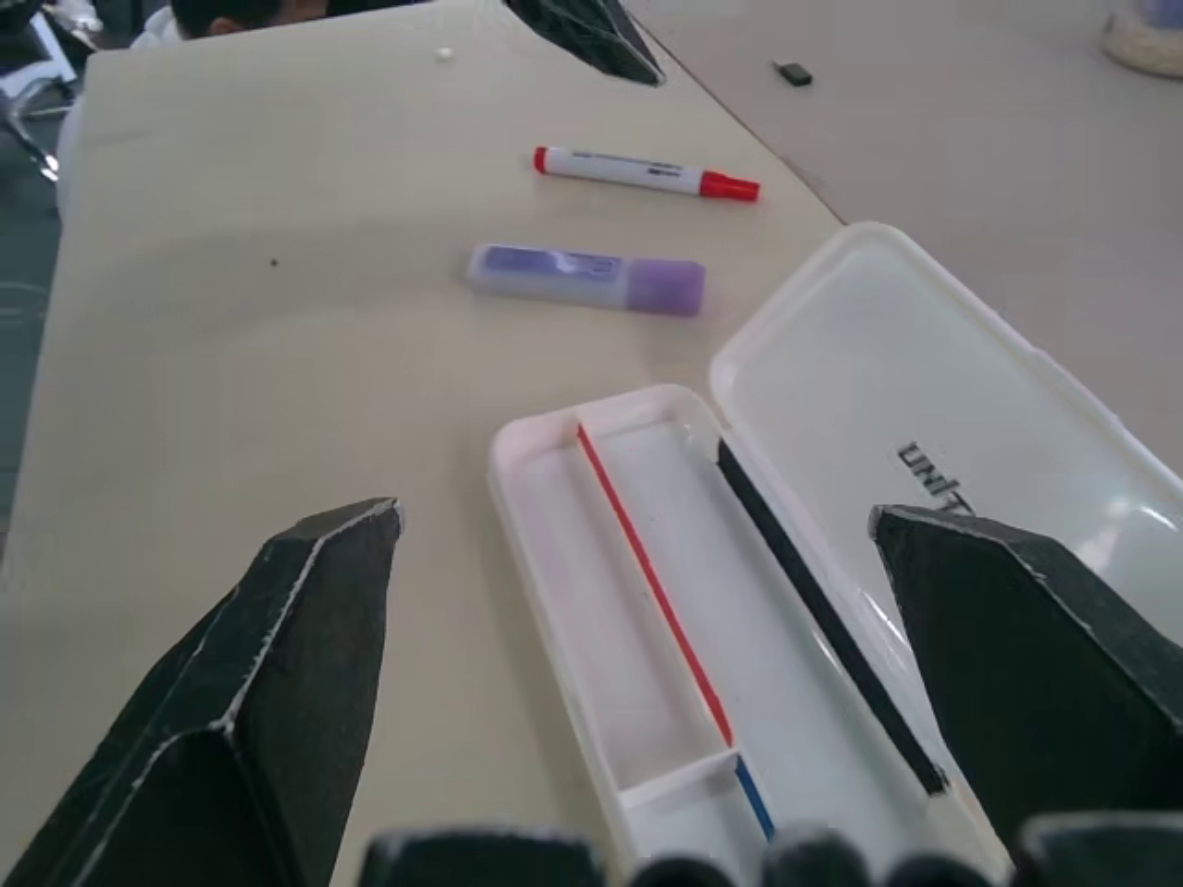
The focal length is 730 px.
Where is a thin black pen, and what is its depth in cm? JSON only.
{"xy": [840, 640], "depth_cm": 22.3}
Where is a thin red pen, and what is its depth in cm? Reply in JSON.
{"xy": [651, 575], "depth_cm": 24.1}
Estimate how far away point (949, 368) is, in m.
0.221
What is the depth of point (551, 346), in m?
0.321
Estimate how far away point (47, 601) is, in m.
0.242
